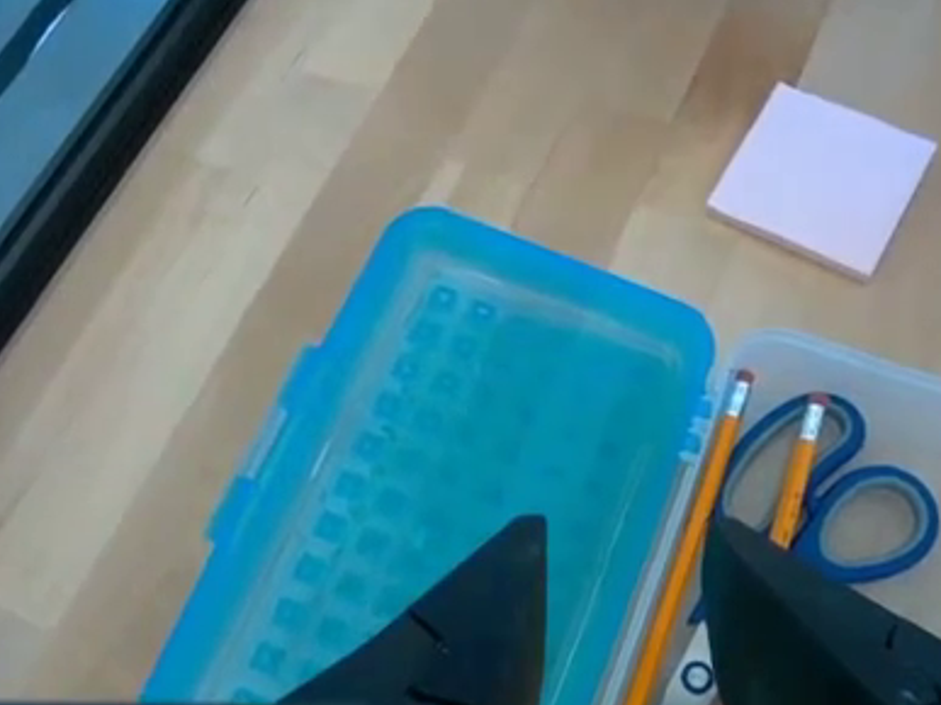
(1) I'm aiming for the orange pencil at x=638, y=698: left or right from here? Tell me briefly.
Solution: Right.
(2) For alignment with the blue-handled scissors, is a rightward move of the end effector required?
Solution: yes
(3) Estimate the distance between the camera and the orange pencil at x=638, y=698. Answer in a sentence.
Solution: It's about 27.0 centimeters away.
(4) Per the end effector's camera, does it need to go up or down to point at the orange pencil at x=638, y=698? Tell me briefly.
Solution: Looks like down.
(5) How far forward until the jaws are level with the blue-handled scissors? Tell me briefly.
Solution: 17.0 centimeters forward.
